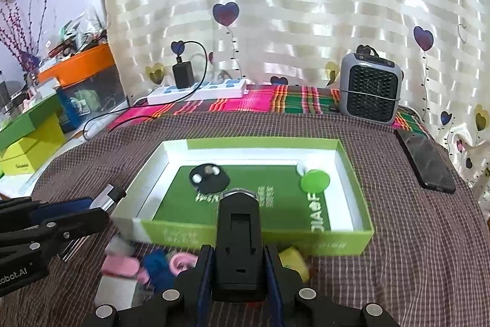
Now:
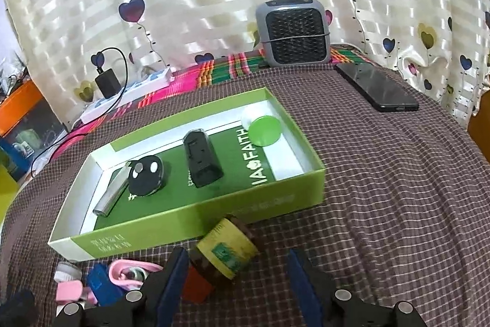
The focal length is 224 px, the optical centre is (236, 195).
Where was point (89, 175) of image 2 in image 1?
[157, 162]
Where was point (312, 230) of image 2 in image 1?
[348, 273]
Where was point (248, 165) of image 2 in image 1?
[310, 205]
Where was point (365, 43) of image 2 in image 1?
[425, 111]
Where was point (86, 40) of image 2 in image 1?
[171, 25]
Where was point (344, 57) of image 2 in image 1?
[405, 122]
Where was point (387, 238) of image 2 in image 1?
[399, 295]
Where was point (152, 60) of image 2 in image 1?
[230, 67]
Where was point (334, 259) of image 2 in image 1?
[358, 299]
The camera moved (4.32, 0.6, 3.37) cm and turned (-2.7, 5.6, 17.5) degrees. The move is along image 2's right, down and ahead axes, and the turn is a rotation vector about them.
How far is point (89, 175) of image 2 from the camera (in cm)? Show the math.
Match in image 1: (157, 162)
Lens distortion: too large to triangulate
Depth ≈ 23.7 cm
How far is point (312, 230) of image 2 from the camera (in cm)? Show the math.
Match in image 1: (348, 273)
Lens distortion: too large to triangulate
Depth ≈ 14.9 cm
